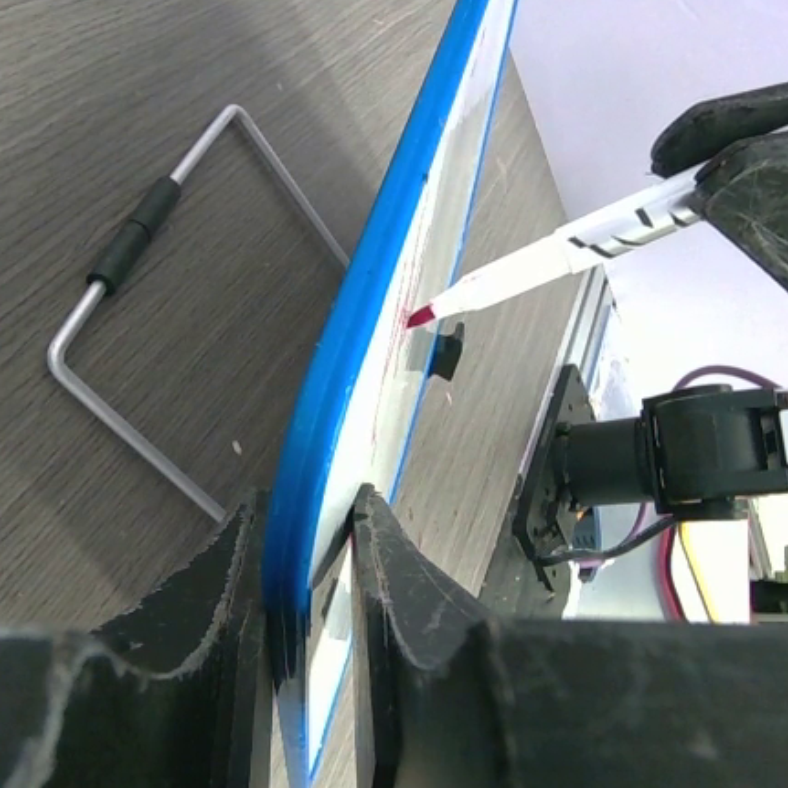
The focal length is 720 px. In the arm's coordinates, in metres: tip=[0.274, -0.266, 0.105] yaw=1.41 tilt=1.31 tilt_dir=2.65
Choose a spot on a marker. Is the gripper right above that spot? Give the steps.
Marker: at (655, 212)
Where the gripper would land: (57, 538)
Offset right in the image ≈ 0.021 m
Offset up in the image ≈ 0.052 m
Image right, in the arm's axes = (cos(yaw), sin(yaw)) = (cos(1.41), sin(1.41)) = (0.160, 0.987)
Image up, in the arm's axes = (-sin(yaw), cos(yaw)) = (-0.987, 0.160)
Move = offset right × image right + offset up × image up = 0.021 × (0.160, 0.987) + 0.052 × (-0.987, 0.160) = (-0.048, 0.029) m
Goal = tip + move = (0.274, -0.266) + (-0.048, 0.029) = (0.226, -0.237) m
Distance to move = √((-0.048)² + 0.029²) = 0.056 m
Lined up (within 0.02 m)? 0.056 ≥ 0.02, so no
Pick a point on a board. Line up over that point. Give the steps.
Board: at (423, 200)
Where the gripper would land: (57, 538)
Offset right in the image ≈ -0.022 m (as if seen from straight overhead; perspective puts the point's pixel right of the landing spot)
Offset up in the image ≈ 0.044 m
Image right, in the arm's axes = (cos(yaw), sin(yaw)) = (cos(1.41), sin(1.41)) = (0.160, 0.987)
Image up, in the arm's axes = (-sin(yaw), cos(yaw)) = (-0.987, 0.160)
Move = offset right × image right + offset up × image up = -0.022 × (0.160, 0.987) + 0.044 × (-0.987, 0.160) = (-0.047, -0.015) m
Goal = tip + move = (0.274, -0.266) + (-0.047, -0.015) = (0.227, -0.281) m
Distance to move = √((-0.047)² + (-0.015)²) = 0.049 m
Lined up to begin with (within 0.02 m)? 0.049 ≥ 0.02, so no
